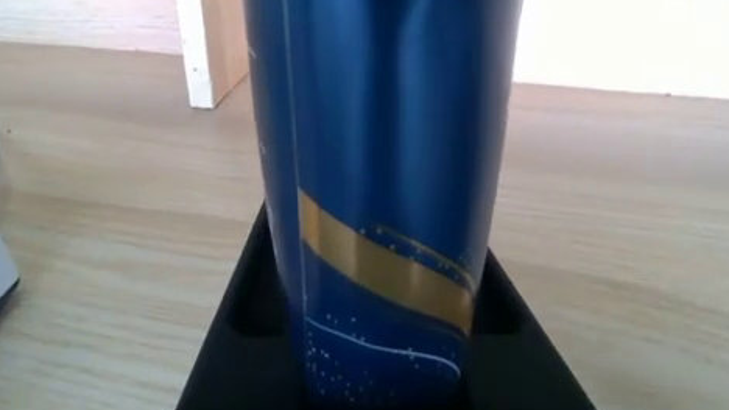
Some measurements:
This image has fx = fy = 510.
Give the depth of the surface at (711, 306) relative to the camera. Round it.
~0.22 meters

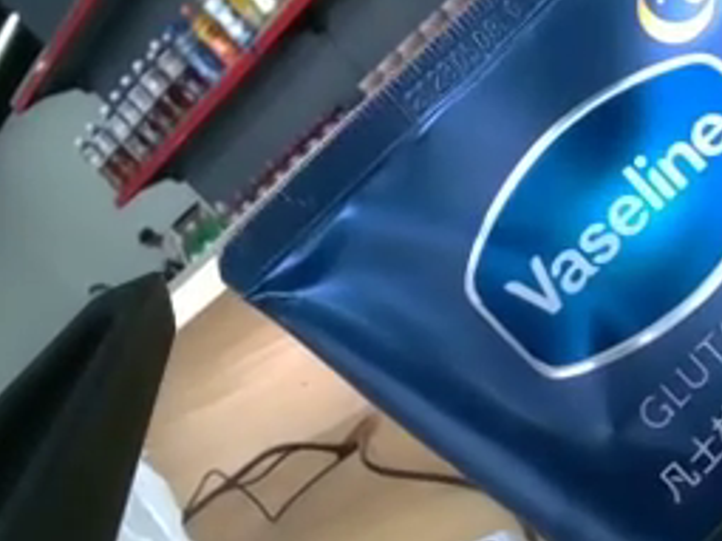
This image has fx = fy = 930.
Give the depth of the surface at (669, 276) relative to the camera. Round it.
~0.12 meters

